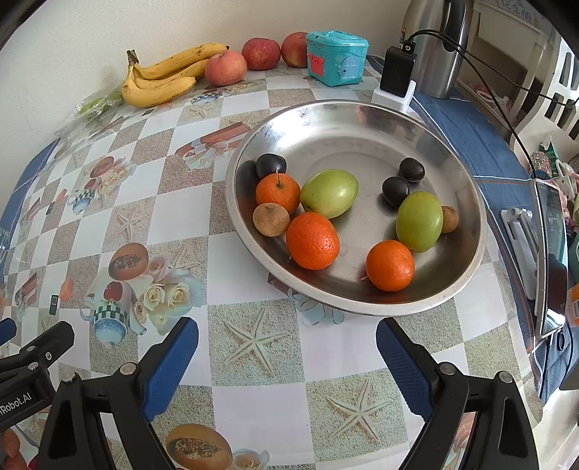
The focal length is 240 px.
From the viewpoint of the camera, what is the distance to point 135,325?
0.16 metres

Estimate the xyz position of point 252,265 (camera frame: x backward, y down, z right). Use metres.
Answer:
(-0.180, 0.024, -0.029)

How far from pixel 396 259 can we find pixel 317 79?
0.33 m

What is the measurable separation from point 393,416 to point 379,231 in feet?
0.49

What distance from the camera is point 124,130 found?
0.30m

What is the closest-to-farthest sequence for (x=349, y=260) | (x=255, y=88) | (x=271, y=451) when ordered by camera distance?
1. (x=271, y=451)
2. (x=349, y=260)
3. (x=255, y=88)

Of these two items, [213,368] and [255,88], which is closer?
[213,368]

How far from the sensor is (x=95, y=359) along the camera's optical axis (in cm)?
13.7

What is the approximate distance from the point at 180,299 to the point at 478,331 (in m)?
0.25

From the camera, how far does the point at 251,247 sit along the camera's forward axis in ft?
0.50

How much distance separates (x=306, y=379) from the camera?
13.6 centimetres

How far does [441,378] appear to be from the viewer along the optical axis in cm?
5.7

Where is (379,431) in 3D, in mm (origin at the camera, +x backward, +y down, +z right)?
(-111, 133, 64)

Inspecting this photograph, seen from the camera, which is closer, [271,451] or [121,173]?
[271,451]

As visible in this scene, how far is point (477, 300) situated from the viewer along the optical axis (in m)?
0.15

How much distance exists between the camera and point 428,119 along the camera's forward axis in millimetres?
280

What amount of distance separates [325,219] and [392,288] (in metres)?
0.07
